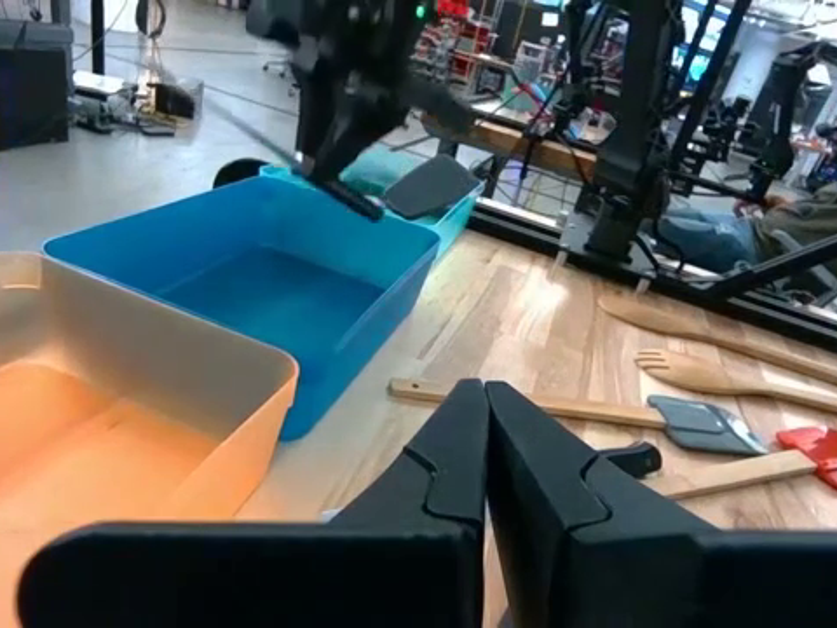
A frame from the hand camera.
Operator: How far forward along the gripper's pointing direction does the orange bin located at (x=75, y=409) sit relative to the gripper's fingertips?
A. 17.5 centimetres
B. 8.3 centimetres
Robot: A
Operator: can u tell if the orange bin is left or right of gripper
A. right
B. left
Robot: B
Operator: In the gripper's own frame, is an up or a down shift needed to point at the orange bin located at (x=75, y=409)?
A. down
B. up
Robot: A
